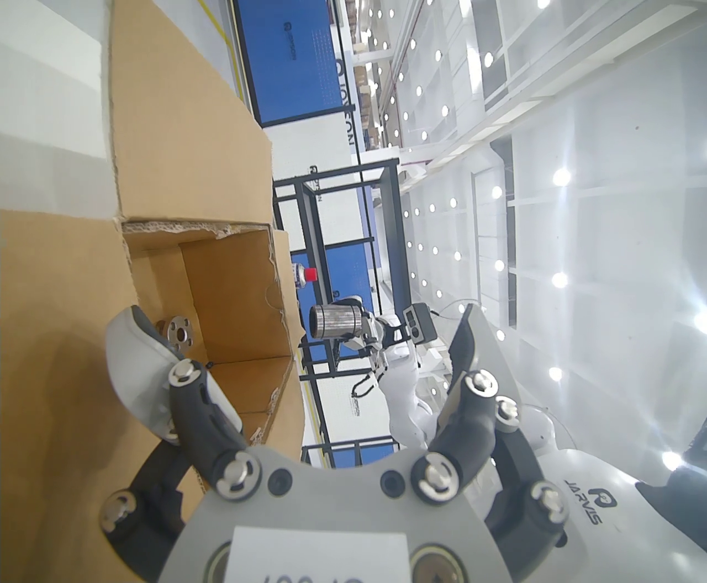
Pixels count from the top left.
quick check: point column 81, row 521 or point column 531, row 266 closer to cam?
Point column 81, row 521.

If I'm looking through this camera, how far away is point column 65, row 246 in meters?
0.10 meters.

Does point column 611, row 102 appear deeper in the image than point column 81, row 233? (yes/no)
Yes.

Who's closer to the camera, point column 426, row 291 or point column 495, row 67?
Point column 495, row 67.

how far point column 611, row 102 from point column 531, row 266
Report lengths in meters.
2.50 meters.

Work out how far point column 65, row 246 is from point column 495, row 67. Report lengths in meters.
6.04 meters.

